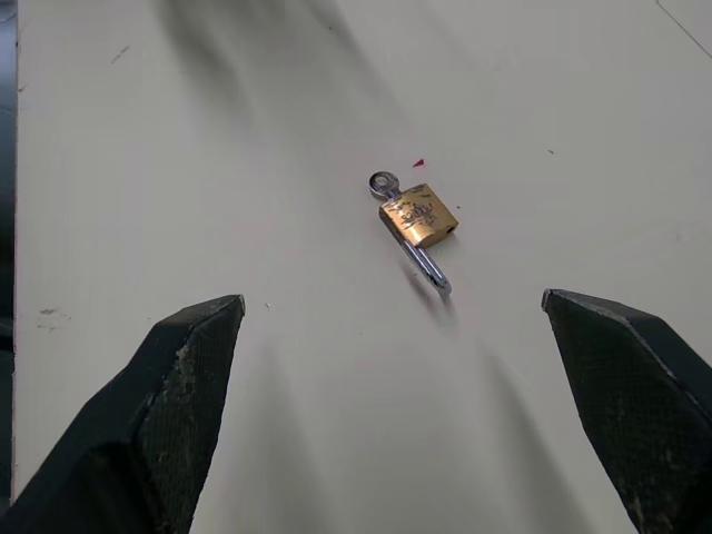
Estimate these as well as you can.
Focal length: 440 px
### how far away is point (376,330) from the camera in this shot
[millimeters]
159

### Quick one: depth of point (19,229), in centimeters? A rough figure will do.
17

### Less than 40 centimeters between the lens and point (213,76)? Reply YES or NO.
YES

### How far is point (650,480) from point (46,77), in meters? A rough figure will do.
0.26

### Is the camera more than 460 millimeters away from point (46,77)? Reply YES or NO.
NO

